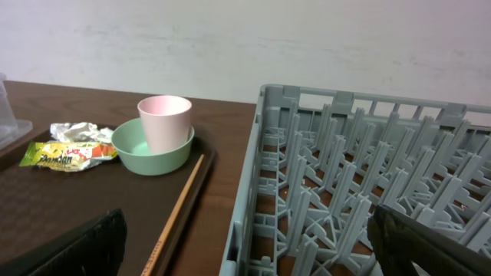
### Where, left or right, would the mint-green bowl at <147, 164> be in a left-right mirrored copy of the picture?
right

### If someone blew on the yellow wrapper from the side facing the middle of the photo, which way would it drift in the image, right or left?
left

